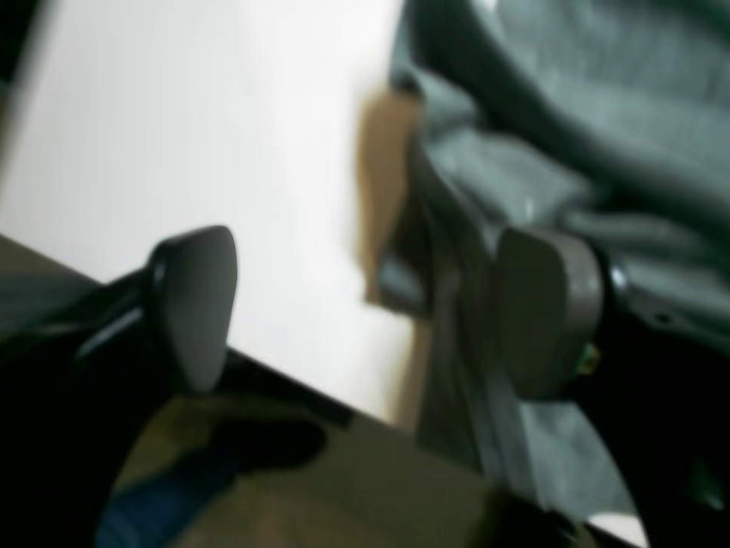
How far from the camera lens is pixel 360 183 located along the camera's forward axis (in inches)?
6.48

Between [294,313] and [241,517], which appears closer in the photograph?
[294,313]

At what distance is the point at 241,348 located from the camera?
0.17 meters

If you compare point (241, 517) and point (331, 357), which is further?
point (241, 517)

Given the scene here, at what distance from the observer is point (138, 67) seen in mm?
180

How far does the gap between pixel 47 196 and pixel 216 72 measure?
0.308 ft

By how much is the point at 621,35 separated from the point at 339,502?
0.89 metres

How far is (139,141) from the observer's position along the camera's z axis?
17.9 centimetres

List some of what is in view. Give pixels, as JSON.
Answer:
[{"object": "t-shirt", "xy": [636, 137]}]

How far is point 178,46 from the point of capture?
178 mm

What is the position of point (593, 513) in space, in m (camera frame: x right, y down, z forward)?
(0.078, 0.081, 0.137)

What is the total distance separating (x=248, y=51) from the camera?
17.3cm

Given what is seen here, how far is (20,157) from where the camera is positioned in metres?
0.19

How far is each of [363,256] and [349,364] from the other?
4.3cm

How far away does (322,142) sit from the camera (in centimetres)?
16.7

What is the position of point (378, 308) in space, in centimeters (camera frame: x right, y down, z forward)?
(0.5, 1.4, 16.3)

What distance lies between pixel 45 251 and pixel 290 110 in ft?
0.41
